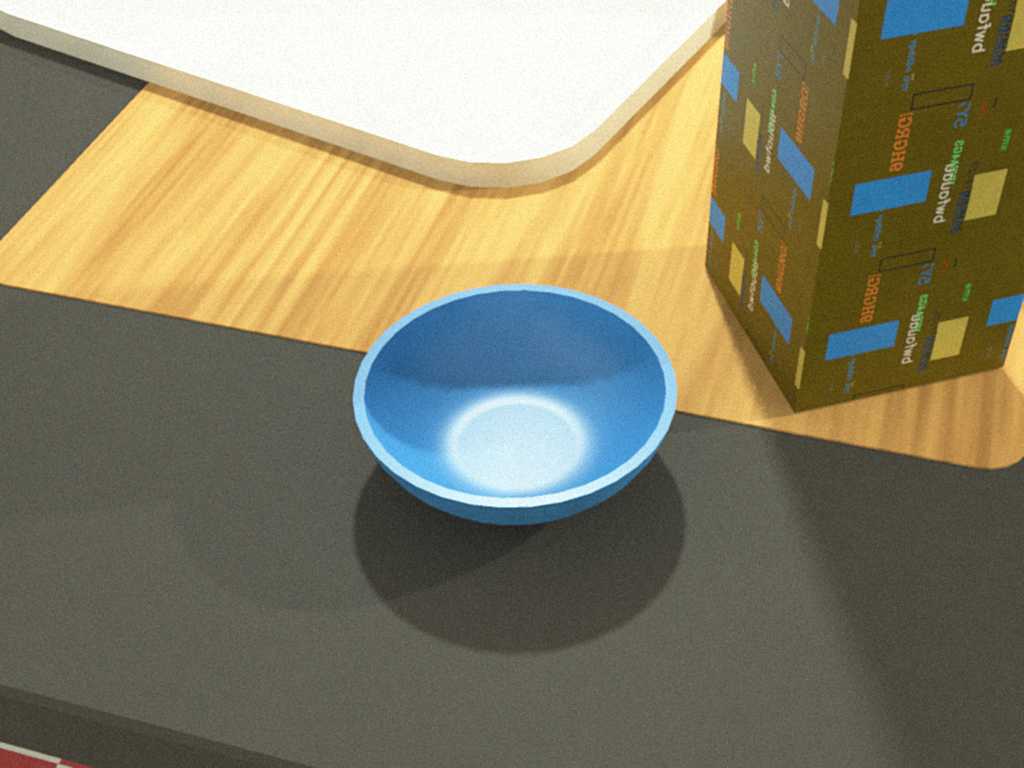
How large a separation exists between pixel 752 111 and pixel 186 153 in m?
0.23

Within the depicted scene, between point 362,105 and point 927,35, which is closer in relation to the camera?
point 927,35

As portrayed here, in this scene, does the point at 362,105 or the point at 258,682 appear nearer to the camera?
the point at 258,682

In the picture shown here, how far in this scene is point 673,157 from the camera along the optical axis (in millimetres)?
507

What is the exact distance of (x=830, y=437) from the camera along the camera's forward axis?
1.309ft

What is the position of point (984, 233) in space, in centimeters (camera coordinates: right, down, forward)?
(13.1, -4.2, 37.6)

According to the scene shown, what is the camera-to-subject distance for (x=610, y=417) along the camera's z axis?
39.8cm

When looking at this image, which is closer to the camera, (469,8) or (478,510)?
(478,510)

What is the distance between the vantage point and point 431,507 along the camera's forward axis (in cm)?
38.5

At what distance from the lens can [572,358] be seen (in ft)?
1.35

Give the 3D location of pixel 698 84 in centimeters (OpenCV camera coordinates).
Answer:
(7.4, -11.9, 54.3)

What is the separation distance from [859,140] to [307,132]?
0.815 feet

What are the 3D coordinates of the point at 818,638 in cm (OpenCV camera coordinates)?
(7.8, 6.5, 34.8)

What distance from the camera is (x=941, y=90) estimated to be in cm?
33.9

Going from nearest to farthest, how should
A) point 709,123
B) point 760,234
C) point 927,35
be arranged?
point 927,35
point 760,234
point 709,123

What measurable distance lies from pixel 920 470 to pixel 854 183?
0.296 feet

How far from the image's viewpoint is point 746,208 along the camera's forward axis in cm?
41.0

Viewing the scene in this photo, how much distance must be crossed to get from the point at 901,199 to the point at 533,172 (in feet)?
0.55

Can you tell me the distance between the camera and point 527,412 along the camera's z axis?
405mm

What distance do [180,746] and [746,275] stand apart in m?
0.21

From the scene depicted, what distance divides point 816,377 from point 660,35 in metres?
0.22

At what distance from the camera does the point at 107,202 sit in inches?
19.54

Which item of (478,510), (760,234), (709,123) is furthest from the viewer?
(709,123)
